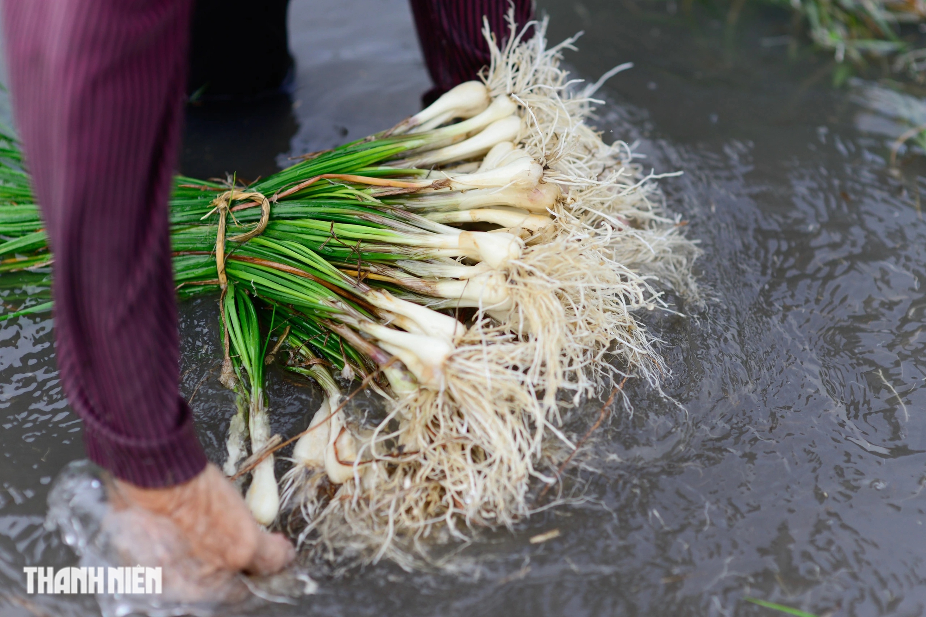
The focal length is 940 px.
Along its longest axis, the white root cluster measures 33 centimeters.
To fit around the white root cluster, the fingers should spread 18 centimeters.
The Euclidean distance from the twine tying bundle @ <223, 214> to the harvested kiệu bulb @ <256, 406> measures 14 centimeters.
